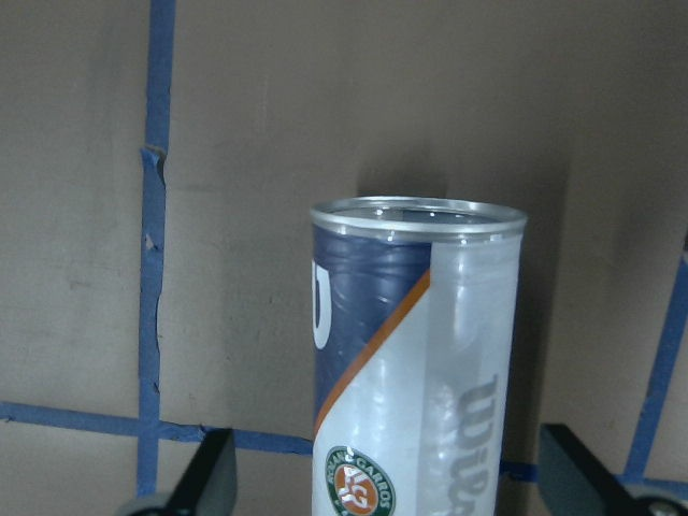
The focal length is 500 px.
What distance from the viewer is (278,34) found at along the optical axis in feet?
0.662

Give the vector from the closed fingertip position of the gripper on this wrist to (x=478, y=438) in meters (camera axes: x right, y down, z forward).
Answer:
(0.032, 0.001, 0.007)

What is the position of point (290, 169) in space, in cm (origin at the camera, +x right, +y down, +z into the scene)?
(-2.6, -3.7, 21.3)

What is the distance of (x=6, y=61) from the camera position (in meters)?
0.205

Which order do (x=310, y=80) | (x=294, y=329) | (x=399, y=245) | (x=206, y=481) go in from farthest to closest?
(x=294, y=329), (x=310, y=80), (x=399, y=245), (x=206, y=481)

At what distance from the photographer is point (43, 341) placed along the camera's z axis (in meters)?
0.232

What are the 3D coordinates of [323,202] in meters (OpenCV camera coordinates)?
(-0.012, -0.022, 0.215)

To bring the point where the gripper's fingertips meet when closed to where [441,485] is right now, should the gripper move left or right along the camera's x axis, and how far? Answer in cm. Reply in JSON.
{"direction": "right", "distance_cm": 1.9}

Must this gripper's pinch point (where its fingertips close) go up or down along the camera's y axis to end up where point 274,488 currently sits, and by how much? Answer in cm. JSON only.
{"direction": "down", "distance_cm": 5.6}

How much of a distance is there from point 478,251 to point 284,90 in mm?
109

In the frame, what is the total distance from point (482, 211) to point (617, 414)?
120mm

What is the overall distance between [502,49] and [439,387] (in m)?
0.137

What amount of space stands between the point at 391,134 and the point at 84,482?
0.227 m

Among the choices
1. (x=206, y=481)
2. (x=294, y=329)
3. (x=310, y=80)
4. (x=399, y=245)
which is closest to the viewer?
(x=206, y=481)

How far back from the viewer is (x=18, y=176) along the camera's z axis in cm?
21.5

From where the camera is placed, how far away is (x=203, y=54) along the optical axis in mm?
204

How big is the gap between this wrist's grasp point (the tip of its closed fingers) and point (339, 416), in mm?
18

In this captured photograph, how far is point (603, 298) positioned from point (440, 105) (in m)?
0.113

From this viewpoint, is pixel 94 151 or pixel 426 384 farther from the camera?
pixel 94 151

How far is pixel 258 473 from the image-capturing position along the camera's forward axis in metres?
0.245

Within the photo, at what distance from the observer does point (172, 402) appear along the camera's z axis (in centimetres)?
23.8

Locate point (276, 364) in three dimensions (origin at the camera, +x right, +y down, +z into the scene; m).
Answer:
(-0.034, 0.052, 0.233)

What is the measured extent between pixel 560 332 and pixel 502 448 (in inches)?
2.52

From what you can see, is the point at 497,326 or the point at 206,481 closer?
the point at 206,481

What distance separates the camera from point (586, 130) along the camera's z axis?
20.8cm

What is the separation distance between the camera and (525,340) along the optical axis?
0.228 metres

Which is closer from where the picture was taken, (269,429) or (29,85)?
(29,85)
